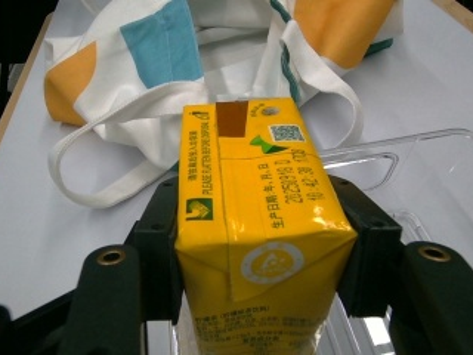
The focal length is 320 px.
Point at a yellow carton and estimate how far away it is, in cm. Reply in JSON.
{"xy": [266, 240], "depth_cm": 6.5}
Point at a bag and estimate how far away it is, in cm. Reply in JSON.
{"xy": [166, 55], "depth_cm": 24.1}
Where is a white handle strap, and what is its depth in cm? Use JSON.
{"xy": [161, 101], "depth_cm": 20.4}
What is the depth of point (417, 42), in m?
0.357
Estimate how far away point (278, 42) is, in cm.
26.6
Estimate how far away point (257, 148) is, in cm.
7.7
